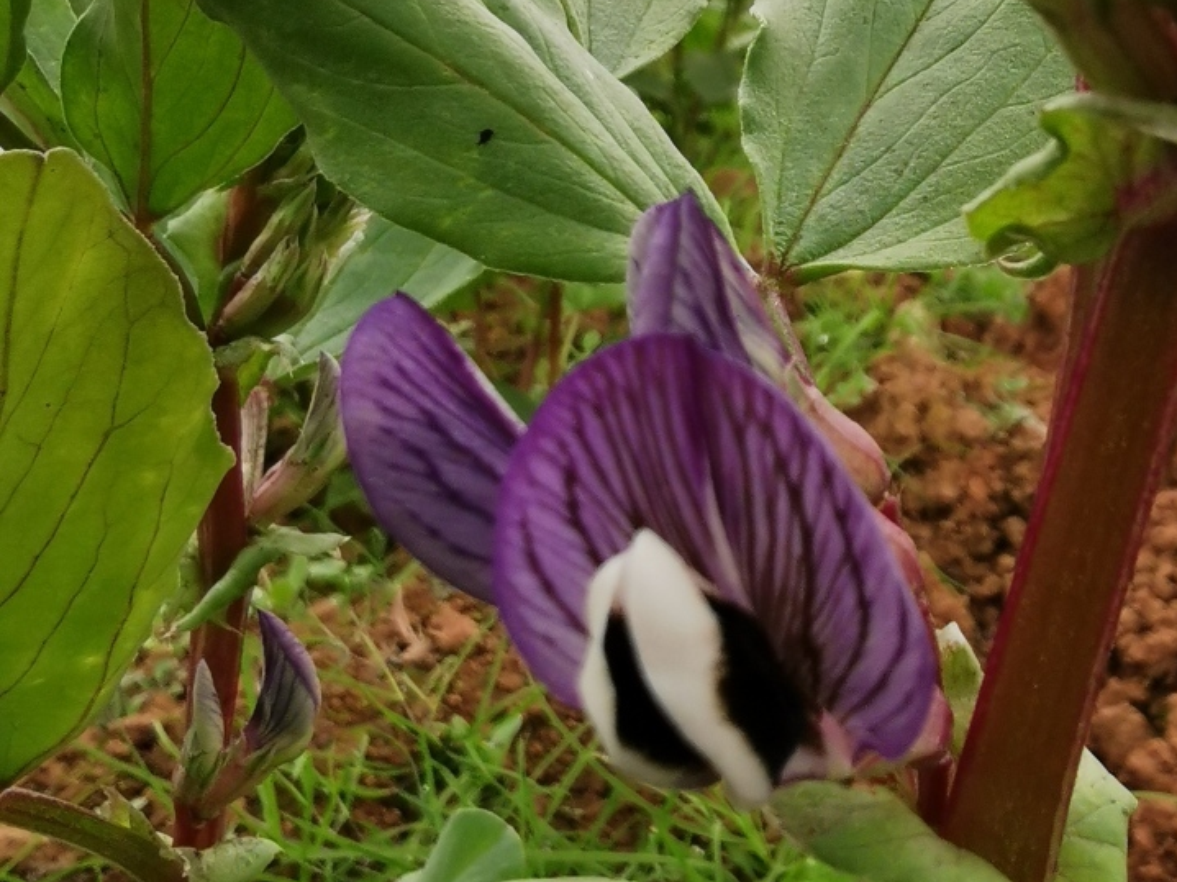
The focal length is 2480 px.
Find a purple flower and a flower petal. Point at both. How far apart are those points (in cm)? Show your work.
Purple flower: at (654, 531), depth ≈ 13.1 cm
Flower petal: at (717, 527), depth ≈ 13.2 cm
Gap across the image ≈ 0.3 cm
Depth gap = 13.2 - 13.1 = 0.1 cm
Total distance = √(gap across the image² + depth gap²) = √(0.3² + 0.1²) = 0.3 cm
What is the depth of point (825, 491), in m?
0.128
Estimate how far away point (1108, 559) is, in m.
0.137
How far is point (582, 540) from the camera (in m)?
0.131
